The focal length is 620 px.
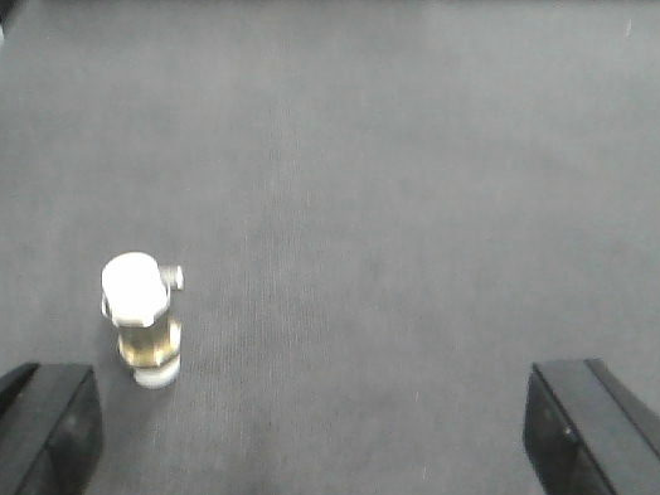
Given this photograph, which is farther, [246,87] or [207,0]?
[207,0]

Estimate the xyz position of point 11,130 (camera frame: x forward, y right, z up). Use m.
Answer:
(0.587, -0.306, 0.113)

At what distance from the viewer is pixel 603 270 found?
516mm

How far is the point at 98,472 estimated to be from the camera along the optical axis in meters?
0.370

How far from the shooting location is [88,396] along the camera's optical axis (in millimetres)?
111

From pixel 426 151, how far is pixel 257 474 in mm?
352

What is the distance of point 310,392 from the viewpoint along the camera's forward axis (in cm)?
41.9

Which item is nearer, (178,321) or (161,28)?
(178,321)

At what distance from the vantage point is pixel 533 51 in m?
0.757

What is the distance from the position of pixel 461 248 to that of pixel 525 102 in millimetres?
244

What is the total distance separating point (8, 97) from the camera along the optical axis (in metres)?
0.623

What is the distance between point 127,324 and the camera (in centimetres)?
35.8

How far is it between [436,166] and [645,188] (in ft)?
0.635

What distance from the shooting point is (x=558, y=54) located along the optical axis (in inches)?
29.77

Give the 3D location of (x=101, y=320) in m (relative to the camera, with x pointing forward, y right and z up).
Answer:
(0.442, -0.163, -0.052)

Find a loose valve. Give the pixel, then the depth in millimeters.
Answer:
(142, 320), 359 millimeters

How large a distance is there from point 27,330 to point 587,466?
0.424 metres

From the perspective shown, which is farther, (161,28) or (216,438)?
(161,28)
